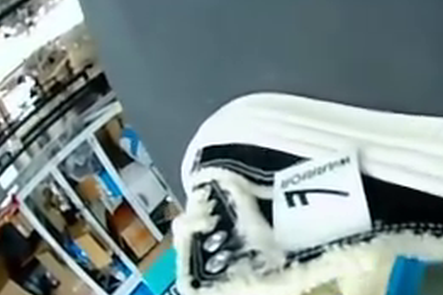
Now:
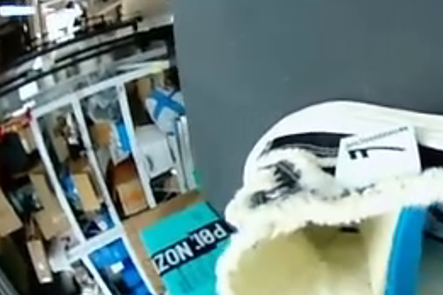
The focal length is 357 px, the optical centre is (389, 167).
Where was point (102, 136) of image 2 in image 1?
[90, 191]
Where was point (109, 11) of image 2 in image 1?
[59, 69]
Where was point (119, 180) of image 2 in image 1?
[121, 226]
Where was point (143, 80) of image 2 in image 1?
[111, 123]
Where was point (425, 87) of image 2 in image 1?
[326, 45]
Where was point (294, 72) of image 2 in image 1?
[206, 74]
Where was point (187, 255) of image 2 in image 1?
hidden
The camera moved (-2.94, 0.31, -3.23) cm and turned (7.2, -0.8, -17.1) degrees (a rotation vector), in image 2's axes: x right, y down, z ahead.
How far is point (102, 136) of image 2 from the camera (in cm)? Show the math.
Match in image 1: (90, 191)
Lens distortion: too large to triangulate
Depth by eye ≈ 194.1 cm
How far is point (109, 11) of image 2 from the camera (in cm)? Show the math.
Match in image 1: (59, 69)
Lens distortion: too large to triangulate
Depth by eye ≈ 309.7 cm
